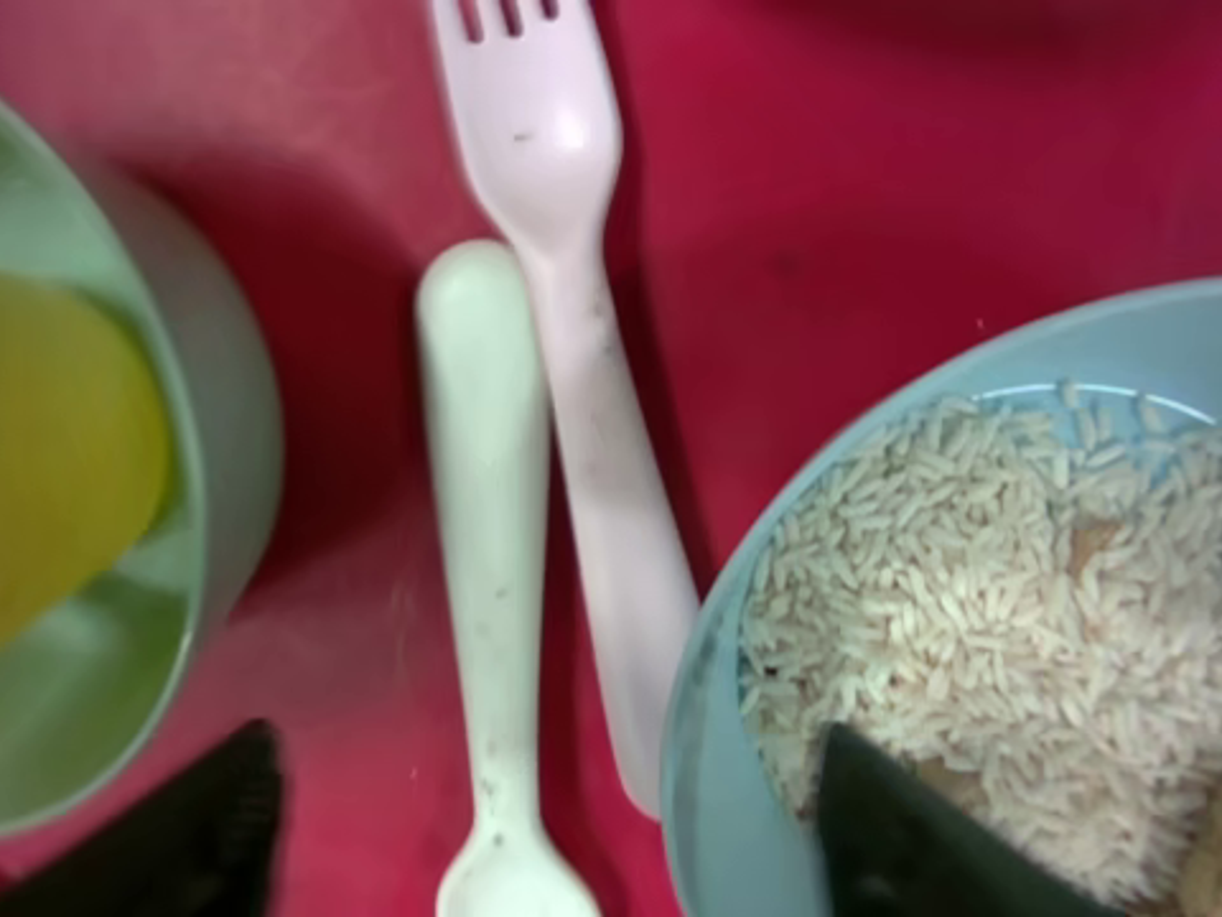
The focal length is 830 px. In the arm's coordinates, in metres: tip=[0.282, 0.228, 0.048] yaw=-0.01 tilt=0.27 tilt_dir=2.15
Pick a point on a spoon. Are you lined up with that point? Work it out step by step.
Spoon: pixel (512, 877)
Spot straight below the gripper: (590, 603)
Gap right in the picture ~ -0.013 m
Gap up in the picture ~ -0.055 m
Picture right, in the arm's axes = (cos(yaw), sin(yaw)) = (cos(-0.01), sin(-0.01)) = (1.000, -0.010)
Picture up, in the arm's axes = (-sin(yaw), cos(yaw)) = (0.010, 1.000)
Move = gap right * picture right + gap up * picture up = -0.013 * (1.000, -0.010) + (-0.055) * (0.010, 1.000) = (-0.014, -0.055) m
Goal = tip + move = (0.282, 0.228) + (-0.014, -0.055) = (0.268, 0.173) m
Length of the move = sqrt((-0.014)**2 + (-0.055)**2) = 0.057 m
Lined up (within 0.02 m)? 0.057 >= 0.02, so no
